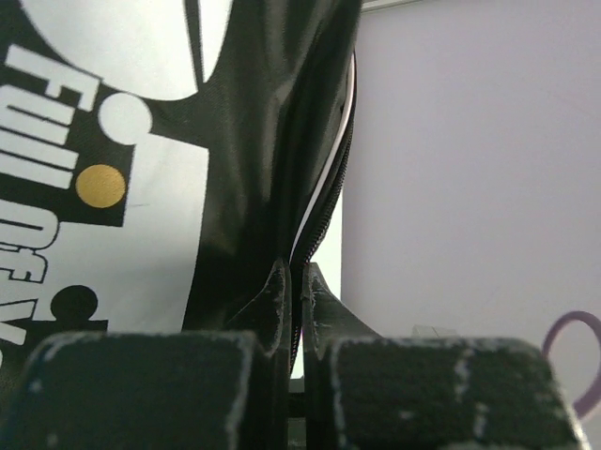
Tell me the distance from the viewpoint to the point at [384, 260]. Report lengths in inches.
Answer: 31.9 in
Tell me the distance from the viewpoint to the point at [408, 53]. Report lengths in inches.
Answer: 30.0 in
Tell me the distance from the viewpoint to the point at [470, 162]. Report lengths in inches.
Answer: 28.5 in
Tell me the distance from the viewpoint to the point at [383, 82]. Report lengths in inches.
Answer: 31.0 in
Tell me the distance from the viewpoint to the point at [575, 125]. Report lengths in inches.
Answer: 25.4 in
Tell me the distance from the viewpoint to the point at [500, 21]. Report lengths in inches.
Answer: 27.0 in
